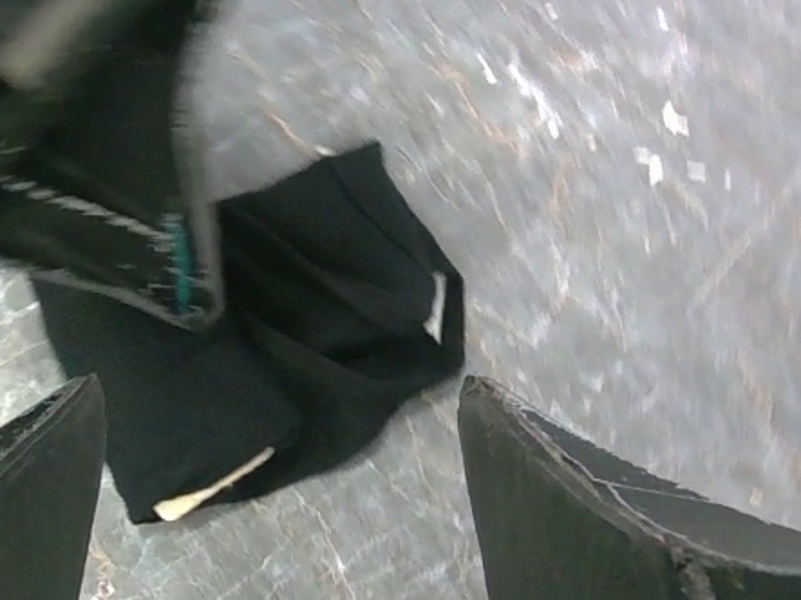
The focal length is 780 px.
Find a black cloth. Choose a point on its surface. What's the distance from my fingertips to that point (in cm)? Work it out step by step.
Where the fingertips would meet: pixel (282, 392), depth ~ 15.0 cm
Black cloth: pixel (292, 378), depth ~ 23.8 cm
Forward = object depth - fingertip depth = 23.8 - 15.0 = 8.8 cm
Right of the fingertips ~ 0.2 cm
Down from the fingertips ~ 0.6 cm
Total distance = sqrt(forward**2 + right**2 + down**2) = sqrt(8.8**2 + 0.2**2 + 0.6**2) = 8.8 cm
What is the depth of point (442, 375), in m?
0.255
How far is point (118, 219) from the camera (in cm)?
18.7
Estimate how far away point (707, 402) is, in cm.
27.2
